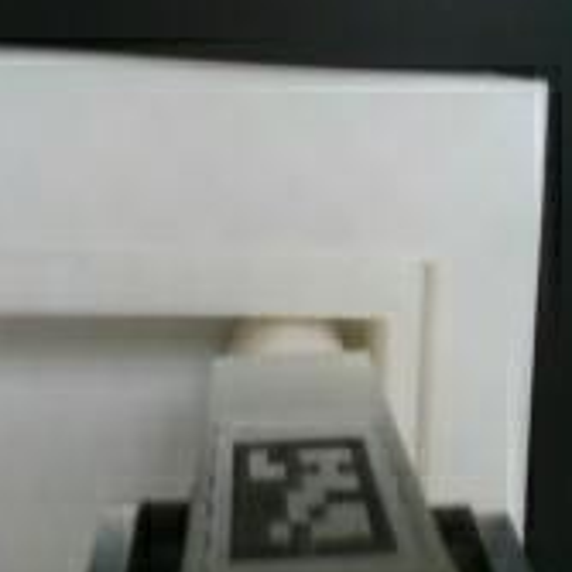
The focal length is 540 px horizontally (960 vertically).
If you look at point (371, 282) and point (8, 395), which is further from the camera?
point (8, 395)

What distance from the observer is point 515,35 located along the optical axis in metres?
0.129

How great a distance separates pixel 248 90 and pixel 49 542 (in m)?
0.086

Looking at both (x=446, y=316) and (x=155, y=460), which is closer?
(x=446, y=316)

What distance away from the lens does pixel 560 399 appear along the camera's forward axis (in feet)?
0.467

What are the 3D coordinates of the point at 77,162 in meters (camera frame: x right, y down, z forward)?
(-0.039, -0.013, 0.100)

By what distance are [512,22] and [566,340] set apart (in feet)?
0.156

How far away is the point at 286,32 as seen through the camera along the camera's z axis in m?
0.126

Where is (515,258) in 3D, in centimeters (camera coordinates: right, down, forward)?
(4.4, -0.3, 10.6)

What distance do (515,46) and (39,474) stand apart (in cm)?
13.0

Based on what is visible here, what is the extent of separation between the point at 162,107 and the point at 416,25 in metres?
0.062

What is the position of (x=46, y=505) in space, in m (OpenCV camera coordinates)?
(-0.060, 0.031, 0.135)

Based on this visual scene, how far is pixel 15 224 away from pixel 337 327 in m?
0.064

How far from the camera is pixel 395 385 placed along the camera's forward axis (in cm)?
10.9

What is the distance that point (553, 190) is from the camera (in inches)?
5.30

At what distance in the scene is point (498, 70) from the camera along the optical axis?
0.426 feet

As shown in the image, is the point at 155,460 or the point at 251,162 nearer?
the point at 251,162

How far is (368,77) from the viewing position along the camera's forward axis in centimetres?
10.2

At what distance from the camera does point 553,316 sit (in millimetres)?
139

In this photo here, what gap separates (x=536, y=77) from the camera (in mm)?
131
